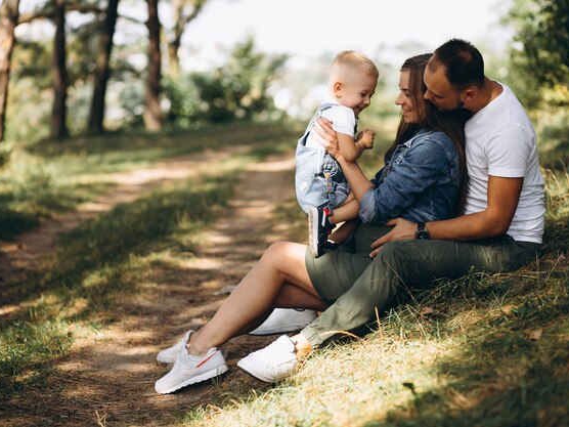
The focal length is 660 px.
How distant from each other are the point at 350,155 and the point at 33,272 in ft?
12.1

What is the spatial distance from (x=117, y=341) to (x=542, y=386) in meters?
2.86

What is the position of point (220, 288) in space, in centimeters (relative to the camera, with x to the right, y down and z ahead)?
(-52, 61, 539)

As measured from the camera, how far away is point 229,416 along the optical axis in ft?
10.2

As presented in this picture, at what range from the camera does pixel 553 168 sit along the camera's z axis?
637cm

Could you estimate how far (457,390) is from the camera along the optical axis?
8.36ft

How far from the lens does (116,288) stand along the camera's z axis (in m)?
5.30

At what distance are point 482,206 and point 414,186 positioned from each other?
0.41 metres

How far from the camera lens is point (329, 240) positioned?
12.5 ft

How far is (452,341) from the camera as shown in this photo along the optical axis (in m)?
3.09

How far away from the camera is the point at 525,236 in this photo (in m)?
3.60

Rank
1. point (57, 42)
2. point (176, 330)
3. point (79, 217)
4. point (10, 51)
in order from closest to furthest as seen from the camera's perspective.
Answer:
point (176, 330), point (79, 217), point (10, 51), point (57, 42)

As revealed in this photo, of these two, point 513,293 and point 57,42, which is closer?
point 513,293

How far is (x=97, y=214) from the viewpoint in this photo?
8331 mm

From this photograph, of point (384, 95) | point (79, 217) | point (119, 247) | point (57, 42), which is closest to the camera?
point (119, 247)

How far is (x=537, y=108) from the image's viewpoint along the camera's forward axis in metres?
10.8

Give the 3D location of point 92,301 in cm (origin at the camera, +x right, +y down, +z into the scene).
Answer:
(-146, 67, 504)

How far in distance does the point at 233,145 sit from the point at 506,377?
41.9 feet

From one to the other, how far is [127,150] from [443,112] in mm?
11654

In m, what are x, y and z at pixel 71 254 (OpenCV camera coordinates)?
(-2.05, 0.39, 6.36)

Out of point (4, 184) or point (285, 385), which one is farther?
point (4, 184)

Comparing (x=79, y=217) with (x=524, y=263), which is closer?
(x=524, y=263)

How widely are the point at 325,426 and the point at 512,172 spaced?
62.0 inches
